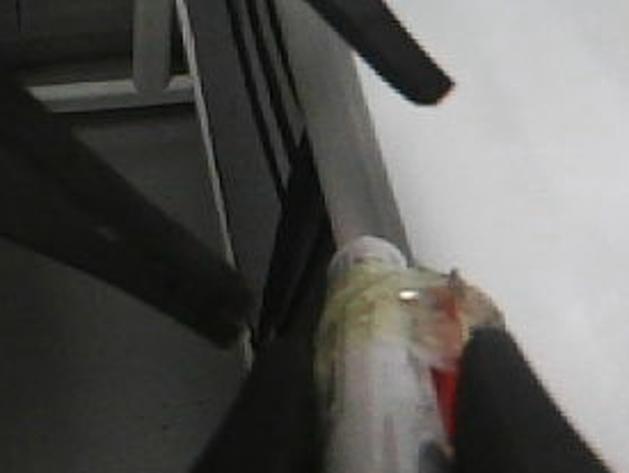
[request] How far back from the lens is the spot at 582,337?
[reply] 257mm
[request] What's the additional depth of the spot at 62,437 compared with the spot at 424,353?
[reply] 994mm
[request] What is the distance between the camera and the spot at 110,407?
[reply] 1118mm
